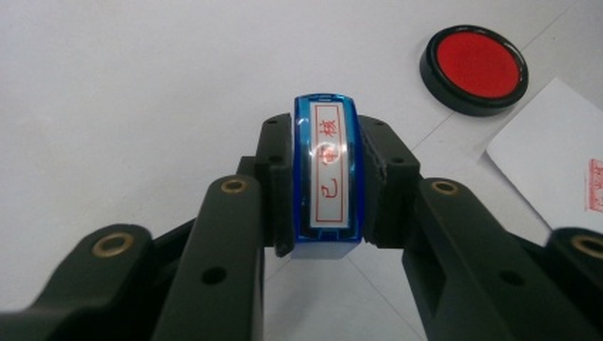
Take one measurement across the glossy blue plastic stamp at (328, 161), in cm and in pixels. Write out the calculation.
Real size ≈ 5.2 cm
Edge pixels: (328, 94), (328, 240)
Apparent size = 240 − 94 = 146 px
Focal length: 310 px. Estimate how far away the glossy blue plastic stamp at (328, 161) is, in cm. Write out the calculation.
Distance from the camera = focal length × real size / apparent size = 310 × 5.2 / 146 = 11.0 cm
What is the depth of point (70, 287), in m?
0.051
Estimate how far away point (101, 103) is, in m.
0.180
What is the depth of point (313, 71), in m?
0.203
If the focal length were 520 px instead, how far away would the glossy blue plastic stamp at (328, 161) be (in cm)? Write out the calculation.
Distance from the camera = focal length × real size / apparent size = 520 × 5.2 / 146 = 18.5 cm
